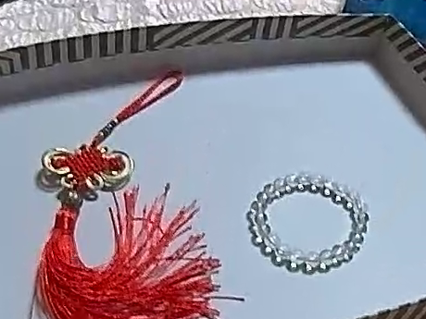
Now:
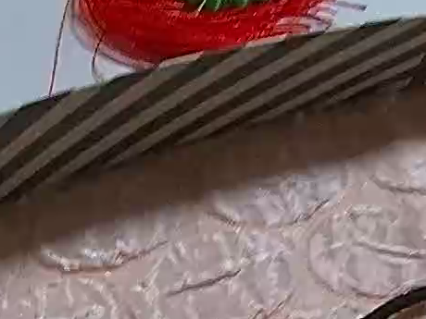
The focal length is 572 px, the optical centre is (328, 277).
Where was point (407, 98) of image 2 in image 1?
out of view
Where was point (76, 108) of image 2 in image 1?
out of view
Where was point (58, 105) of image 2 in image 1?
out of view
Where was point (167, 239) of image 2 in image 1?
out of view
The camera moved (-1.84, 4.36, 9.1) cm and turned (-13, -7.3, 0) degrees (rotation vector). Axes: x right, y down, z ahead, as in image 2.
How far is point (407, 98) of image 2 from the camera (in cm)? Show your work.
Same point in image 1: out of view, so can't triangulate
Estimated depth: about 17.0 cm
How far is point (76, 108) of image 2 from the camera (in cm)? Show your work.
Same point in image 1: out of view, so can't triangulate
Estimated depth: about 11.8 cm
